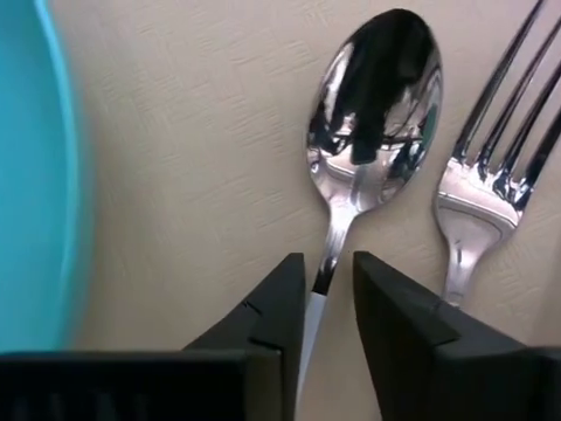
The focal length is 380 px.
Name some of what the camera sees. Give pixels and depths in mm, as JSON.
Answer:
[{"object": "fork", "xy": [478, 208], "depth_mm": 105}, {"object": "spoon", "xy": [367, 111], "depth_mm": 100}]

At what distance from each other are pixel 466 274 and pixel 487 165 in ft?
0.105

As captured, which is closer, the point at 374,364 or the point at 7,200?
the point at 374,364

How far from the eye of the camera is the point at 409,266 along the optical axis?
112 millimetres

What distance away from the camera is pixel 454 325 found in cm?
6.5

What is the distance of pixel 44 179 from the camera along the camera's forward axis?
0.123 m

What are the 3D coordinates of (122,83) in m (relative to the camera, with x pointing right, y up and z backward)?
(-0.053, 0.042, -0.129)

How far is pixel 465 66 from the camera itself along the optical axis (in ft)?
0.367

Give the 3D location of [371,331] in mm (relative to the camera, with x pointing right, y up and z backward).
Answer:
(22, -29, -89)

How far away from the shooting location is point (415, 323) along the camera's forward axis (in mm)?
66

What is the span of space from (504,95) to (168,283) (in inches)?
4.65

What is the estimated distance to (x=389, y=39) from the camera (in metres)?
0.098

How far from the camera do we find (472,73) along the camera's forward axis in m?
0.112

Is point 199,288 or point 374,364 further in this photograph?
point 199,288

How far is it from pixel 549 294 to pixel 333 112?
83 mm

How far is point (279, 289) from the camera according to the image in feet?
0.263
